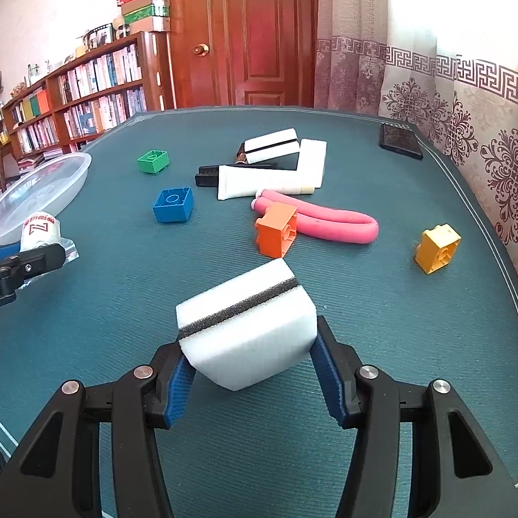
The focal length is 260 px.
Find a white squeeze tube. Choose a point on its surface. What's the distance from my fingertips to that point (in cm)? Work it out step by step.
Where the fingertips would meet: pixel (255, 326), depth ≈ 12.9 cm
White squeeze tube: pixel (235, 180), depth ≈ 26.0 cm
Forward = object depth - fingertip depth = 26.0 - 12.9 = 13.1 cm
Right of the fingertips ≈ -2.0 cm
Down from the fingertips ≈ -11.4 cm
Total distance = √(forward² + right² + down²) = √(13.1² + (-2.0)² + (-11.4)²) = 17.5 cm
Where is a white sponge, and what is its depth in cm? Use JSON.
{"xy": [251, 327], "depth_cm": 8.4}
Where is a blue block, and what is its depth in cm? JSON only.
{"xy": [174, 203], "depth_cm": 23.3}
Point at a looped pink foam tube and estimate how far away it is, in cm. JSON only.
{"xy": [331, 215], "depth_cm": 21.6}
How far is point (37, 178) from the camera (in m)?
0.339
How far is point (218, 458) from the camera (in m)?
0.104
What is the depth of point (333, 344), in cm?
9.1
